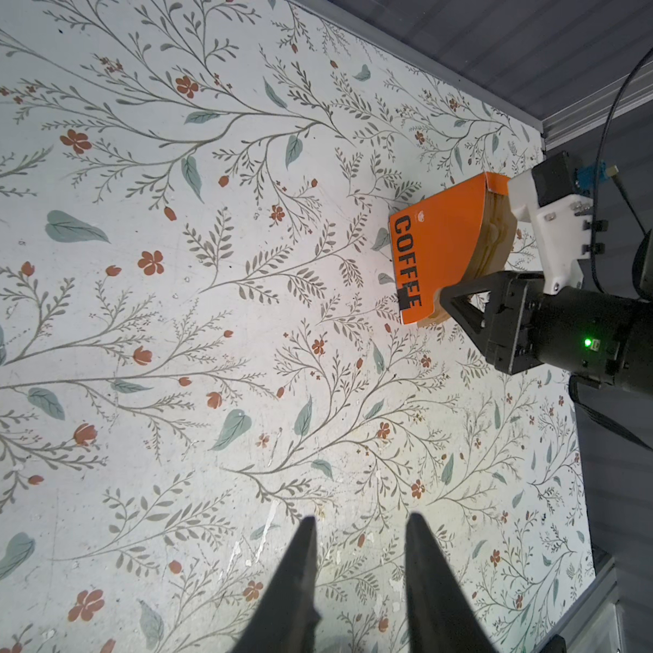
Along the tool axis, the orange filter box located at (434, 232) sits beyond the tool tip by 11.4 in.
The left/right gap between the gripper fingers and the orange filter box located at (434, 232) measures 2.9 in right.
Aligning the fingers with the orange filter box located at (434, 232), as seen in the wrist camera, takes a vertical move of 0.2 in up.
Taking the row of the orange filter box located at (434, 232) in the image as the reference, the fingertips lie below it.
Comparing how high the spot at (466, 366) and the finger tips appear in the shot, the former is higher.
